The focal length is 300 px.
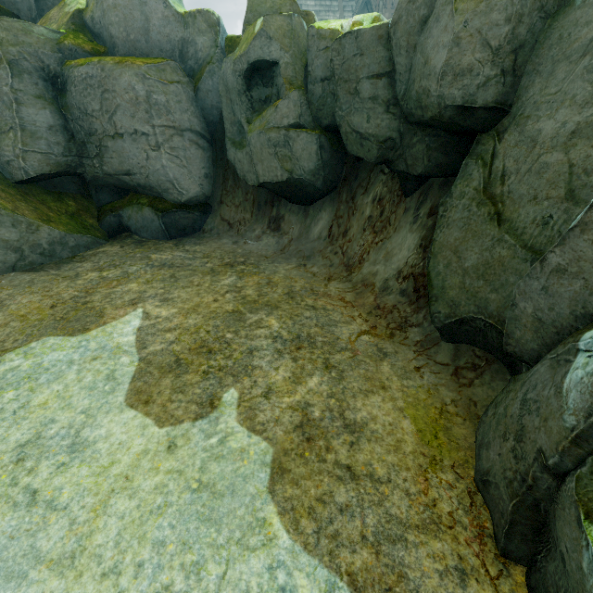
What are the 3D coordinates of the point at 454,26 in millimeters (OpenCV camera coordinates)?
(2448, -4185, 4594)

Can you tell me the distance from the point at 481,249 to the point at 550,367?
279cm

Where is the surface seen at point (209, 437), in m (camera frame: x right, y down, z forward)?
(-1.34, 2.18, 4.58)

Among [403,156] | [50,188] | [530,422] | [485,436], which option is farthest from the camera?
[50,188]

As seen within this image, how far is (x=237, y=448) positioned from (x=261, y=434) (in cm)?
41

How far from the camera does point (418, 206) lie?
7.67 meters

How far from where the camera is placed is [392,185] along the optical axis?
8445mm

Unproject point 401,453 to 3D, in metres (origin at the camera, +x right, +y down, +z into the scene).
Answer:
(1.54, 2.30, 4.35)

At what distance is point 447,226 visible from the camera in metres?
6.03

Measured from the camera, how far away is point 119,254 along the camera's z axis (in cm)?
1076

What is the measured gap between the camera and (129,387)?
5.44 meters

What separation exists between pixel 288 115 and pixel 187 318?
256 inches

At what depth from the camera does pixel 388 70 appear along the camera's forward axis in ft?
21.5

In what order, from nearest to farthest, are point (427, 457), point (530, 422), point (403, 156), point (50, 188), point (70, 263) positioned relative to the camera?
point (530, 422)
point (427, 457)
point (403, 156)
point (70, 263)
point (50, 188)

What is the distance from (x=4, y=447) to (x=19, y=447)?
0.24m

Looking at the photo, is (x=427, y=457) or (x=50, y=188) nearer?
(x=427, y=457)

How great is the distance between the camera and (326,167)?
30.5 feet

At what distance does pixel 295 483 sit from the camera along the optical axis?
13.1 feet

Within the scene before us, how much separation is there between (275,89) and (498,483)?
413 inches

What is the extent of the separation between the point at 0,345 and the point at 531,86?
11262 millimetres

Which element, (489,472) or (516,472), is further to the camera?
(489,472)

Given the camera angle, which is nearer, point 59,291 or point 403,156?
point 403,156

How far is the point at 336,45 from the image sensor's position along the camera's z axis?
271 inches
